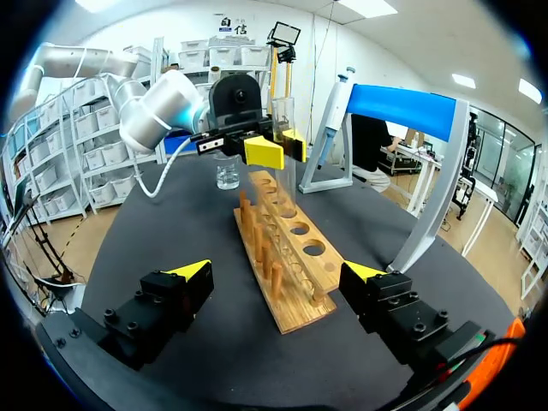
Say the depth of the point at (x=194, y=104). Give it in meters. approx. 0.270 meters
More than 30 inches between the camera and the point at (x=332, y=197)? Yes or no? no
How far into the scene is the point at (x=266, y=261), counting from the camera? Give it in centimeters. approx. 19.4 centimeters
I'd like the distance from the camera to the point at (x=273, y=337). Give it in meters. approx. 0.152 meters
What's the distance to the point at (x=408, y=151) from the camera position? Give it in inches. approx. 53.4 inches
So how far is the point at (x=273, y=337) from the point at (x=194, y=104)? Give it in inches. approx. 14.7 inches
